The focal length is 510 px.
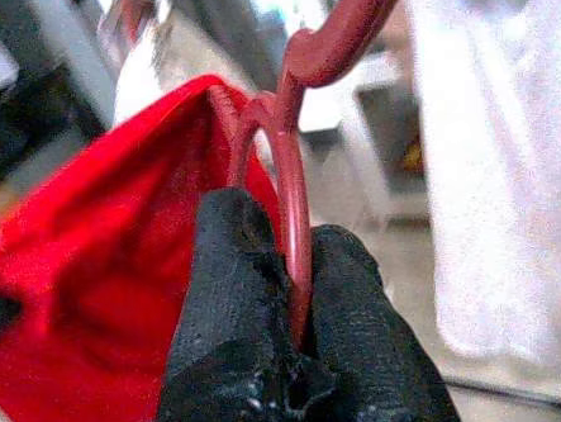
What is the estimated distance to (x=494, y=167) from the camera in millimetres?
529

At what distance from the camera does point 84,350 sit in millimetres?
186

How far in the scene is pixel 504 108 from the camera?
46.6 centimetres

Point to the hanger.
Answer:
(295,213)

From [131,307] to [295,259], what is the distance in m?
0.14

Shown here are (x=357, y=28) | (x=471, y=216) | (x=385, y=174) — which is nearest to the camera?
(x=357, y=28)

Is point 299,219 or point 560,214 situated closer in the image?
point 299,219

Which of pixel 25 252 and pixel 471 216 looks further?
pixel 471 216

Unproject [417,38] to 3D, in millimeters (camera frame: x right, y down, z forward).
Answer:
(139, -176, 523)

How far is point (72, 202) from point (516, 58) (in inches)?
14.69

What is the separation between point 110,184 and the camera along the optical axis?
19.0cm

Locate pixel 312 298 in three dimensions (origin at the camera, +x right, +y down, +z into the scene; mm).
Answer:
(4, 13, 73)

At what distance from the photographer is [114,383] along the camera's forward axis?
193mm

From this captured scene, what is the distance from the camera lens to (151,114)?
19.3cm

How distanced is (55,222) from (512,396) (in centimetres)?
92.2

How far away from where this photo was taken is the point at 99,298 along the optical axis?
0.19m

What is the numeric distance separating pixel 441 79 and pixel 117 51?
0.42 meters

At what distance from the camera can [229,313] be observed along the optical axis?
0.206 ft
